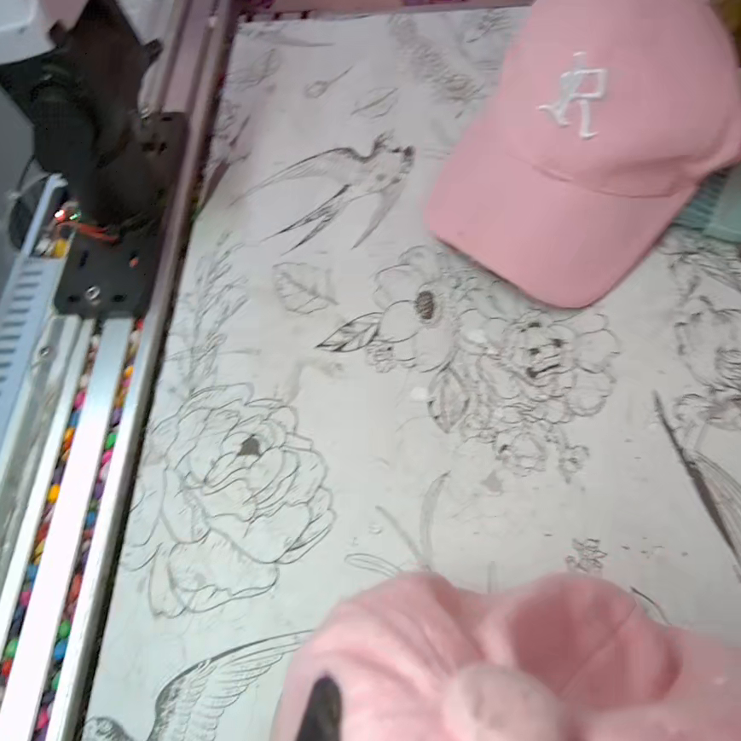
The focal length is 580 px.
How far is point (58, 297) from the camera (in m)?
0.43
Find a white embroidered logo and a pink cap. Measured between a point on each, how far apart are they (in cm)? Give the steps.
White embroidered logo: at (581, 72), depth ≈ 36.5 cm
Pink cap: at (621, 111), depth ≈ 36.1 cm
Difference in the image plane ≈ 3.4 cm
Depth difference = 36.5 − 36.1 = 0.4 cm
Straight-line distance = √(difference in the image plane² + depth difference²) = √(3.4² + 0.4²) = 3.4 cm
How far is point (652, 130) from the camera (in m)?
0.36
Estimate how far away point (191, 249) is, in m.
0.46
